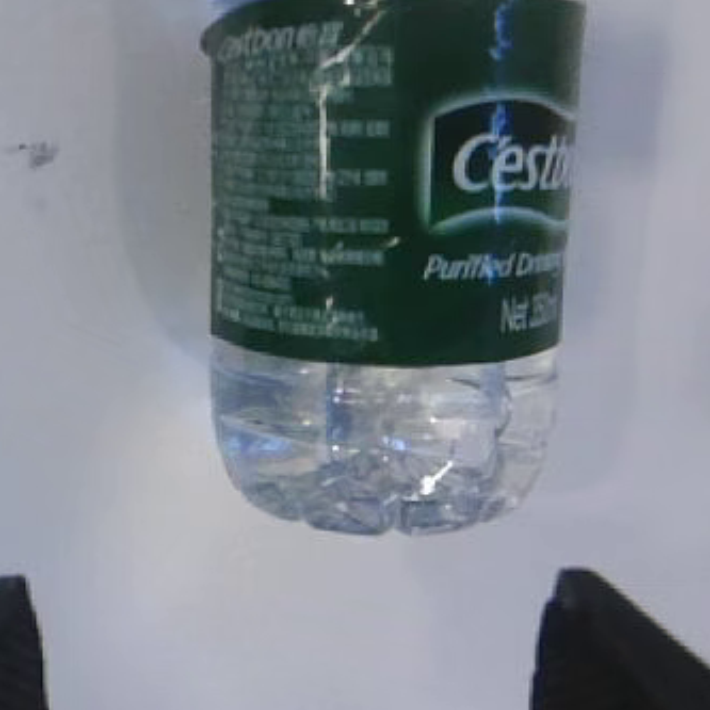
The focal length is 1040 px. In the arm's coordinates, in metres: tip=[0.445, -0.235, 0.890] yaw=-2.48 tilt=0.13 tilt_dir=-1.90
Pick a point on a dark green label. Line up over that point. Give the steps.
Dark green label: at (393, 126)
Going straight down, the gripper lands at: (243, 432)
Error right in the image ≈ 0.022 m
Error up in the image ≈ 0.049 m
Image right, in the arm's axes = (cos(yaw), sin(yaw)) = (cos(-2.48), sin(-2.48)) = (-0.789, -0.614)
Image up, in the arm's axes = (-sin(yaw), cos(yaw)) = (0.614, -0.789)
Move = error right * image right + error up * image up = 0.022 * (-0.789, -0.614) + 0.049 * (0.614, -0.789) = (0.013, -0.052) m
Target = tip + move = (0.445, -0.235) + (0.013, -0.052) = (0.458, -0.287) m
Length of the move = sqrt(0.013^2 + (-0.052)^2) = 0.054 m
Lined up already (within 0.02 m)? 0.054 >= 0.02, so no
